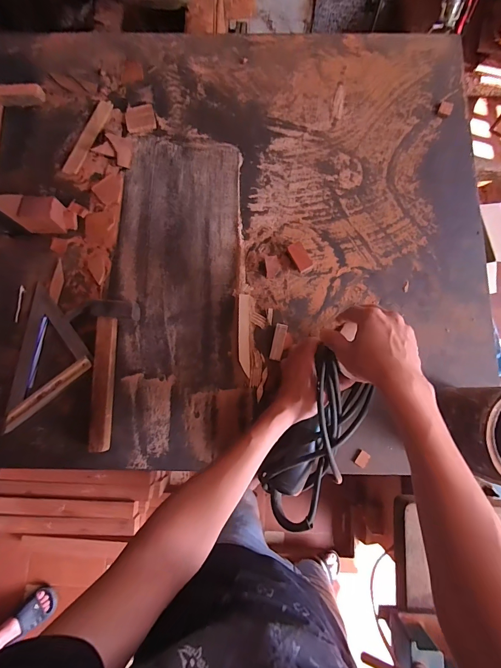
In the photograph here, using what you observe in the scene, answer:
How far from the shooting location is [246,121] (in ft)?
2.143

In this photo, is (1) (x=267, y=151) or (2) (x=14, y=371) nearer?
(2) (x=14, y=371)

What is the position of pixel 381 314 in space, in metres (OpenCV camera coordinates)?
(0.152, -0.023, 0.383)

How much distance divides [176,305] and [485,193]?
1.588m

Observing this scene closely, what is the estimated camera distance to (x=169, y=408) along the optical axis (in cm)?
55.5

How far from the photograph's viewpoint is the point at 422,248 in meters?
0.602

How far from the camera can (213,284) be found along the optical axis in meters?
0.594

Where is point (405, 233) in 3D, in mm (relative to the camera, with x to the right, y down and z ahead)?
(287, -186, 607)

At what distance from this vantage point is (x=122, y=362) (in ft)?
1.865

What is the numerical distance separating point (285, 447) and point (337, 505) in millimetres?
977

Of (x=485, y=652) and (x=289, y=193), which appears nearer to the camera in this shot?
(x=485, y=652)

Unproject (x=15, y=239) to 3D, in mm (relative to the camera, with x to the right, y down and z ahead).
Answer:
(-440, -176, 616)

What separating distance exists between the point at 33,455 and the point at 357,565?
3.874ft

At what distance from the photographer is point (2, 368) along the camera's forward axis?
1.823 ft

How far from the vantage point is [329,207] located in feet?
2.032

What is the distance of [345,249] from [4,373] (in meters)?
0.631

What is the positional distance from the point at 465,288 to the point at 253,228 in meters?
0.399

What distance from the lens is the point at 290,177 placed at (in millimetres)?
630

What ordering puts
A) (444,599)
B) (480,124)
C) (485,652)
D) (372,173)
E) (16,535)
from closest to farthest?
(485,652), (444,599), (372,173), (16,535), (480,124)

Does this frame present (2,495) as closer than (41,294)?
No

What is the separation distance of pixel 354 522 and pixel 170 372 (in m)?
1.068

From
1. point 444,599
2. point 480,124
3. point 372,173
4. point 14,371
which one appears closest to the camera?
point 444,599

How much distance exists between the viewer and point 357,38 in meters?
0.686
